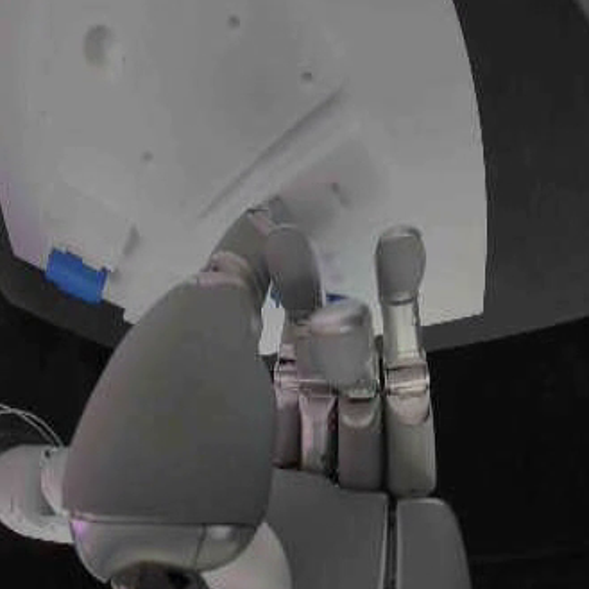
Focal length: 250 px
[request] What depth does the camera see pixel column 421, row 221 at?
[reply] roughly 13.8 cm
[request] How far into the scene is pixel column 400, row 101, counting from the camera?
[reply] roughly 8.6 cm
[request] what is distance of pixel column 357, row 154 to the camera
[reply] roughly 10.2 cm
